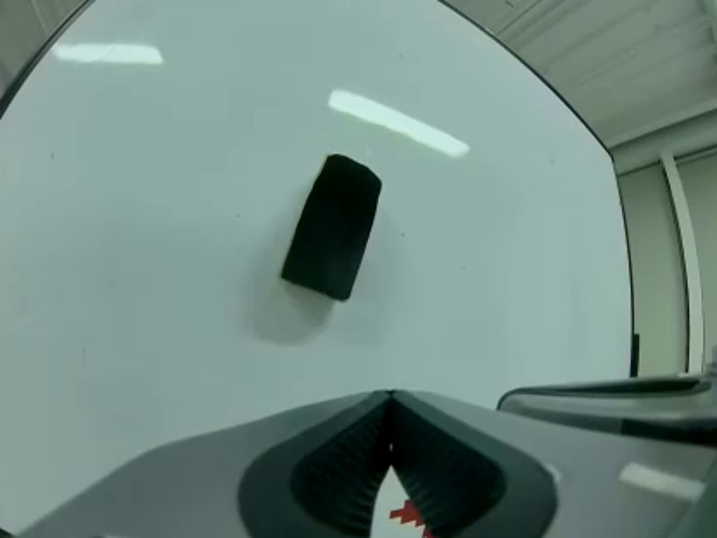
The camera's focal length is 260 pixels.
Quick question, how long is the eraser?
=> 0.109 m
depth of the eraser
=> 0.198 m
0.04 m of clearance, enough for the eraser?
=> No
